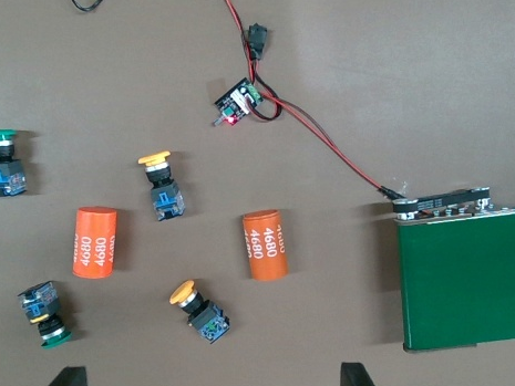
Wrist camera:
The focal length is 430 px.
The lateral shift required before the jaws line up with the orange cylinder @ (264, 238) is 3.4 centimetres to the right.
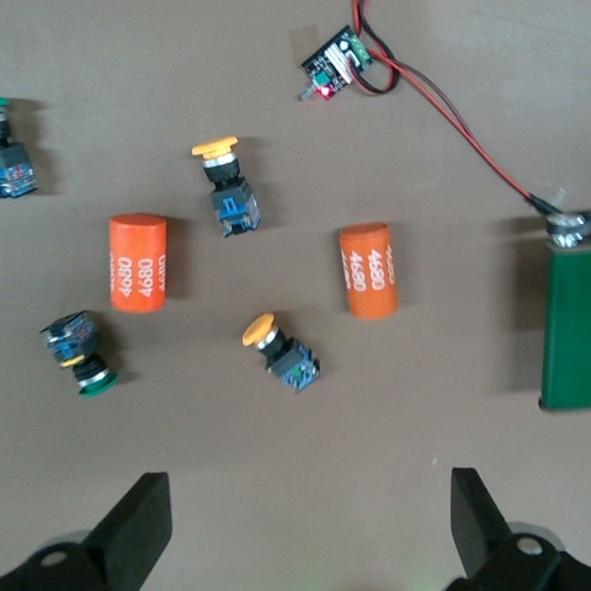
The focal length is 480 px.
The lateral shift required before the jaws line up with the orange cylinder @ (138, 234) is 16.3 centimetres to the left.
